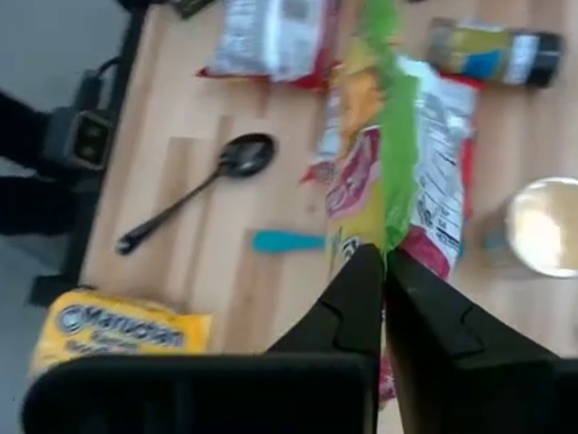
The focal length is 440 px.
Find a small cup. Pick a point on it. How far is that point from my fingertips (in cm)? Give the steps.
Where the fingertips would meet: pixel (385, 265), depth ≈ 10.9 cm
Small cup: pixel (558, 227), depth ≈ 25.2 cm
Forward = object depth - fingertip depth = 25.2 - 10.9 = 14.3 cm
Right of the fingertips ≈ 11.3 cm
Down from the fingertips ≈ 0.3 cm
Total distance = √(forward² + right² + down²) = √(14.3² + 11.3² + 0.3²) = 18.2 cm
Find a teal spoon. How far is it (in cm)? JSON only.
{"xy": [288, 242], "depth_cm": 37.1}
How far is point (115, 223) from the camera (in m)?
0.400
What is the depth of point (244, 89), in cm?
41.4
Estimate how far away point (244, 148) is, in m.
0.393
